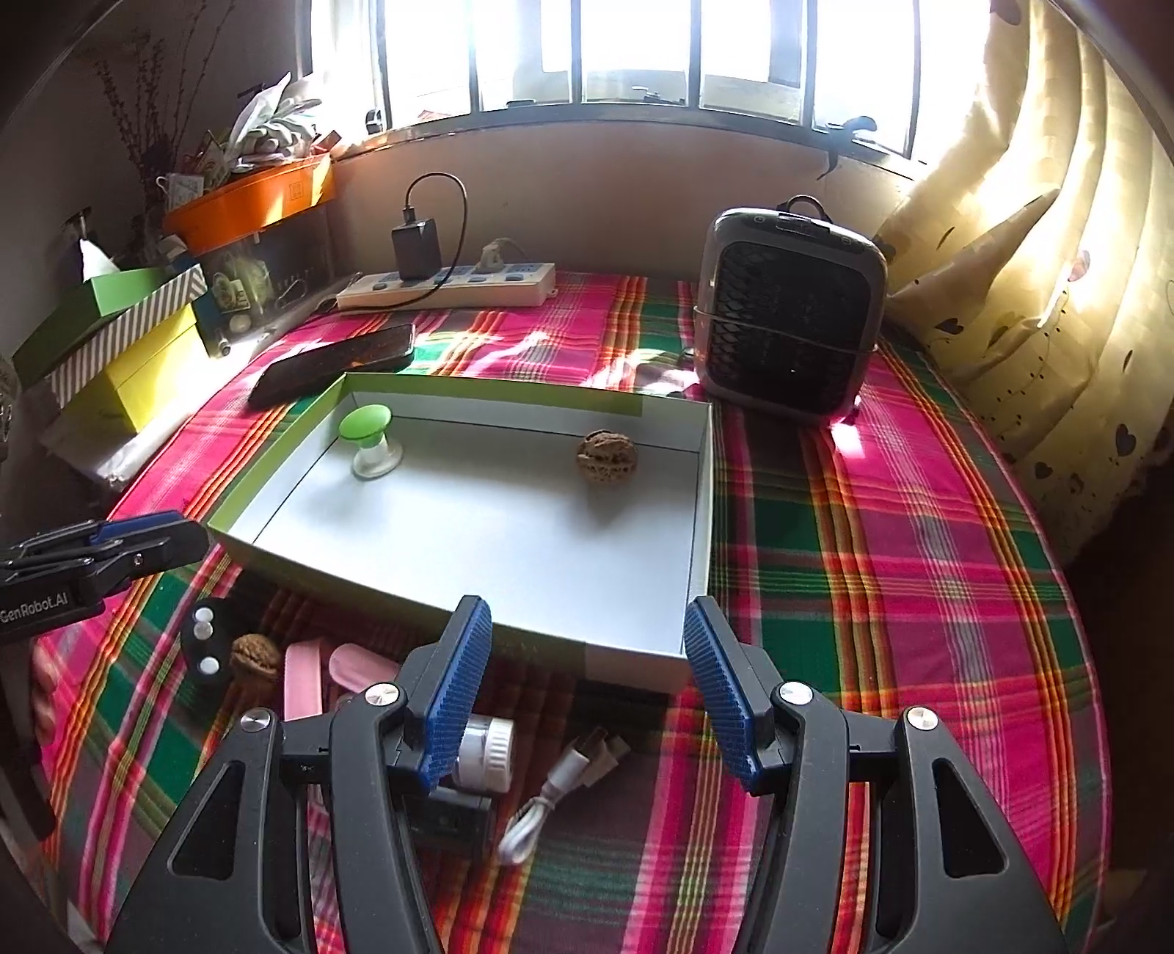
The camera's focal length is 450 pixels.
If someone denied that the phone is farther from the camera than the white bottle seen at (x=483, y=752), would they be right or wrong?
wrong

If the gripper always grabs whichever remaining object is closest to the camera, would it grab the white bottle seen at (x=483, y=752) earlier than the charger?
yes

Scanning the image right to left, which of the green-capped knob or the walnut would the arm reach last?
the green-capped knob

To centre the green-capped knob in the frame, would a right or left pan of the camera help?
left

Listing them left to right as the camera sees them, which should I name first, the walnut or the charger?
the charger

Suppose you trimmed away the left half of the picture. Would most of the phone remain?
no

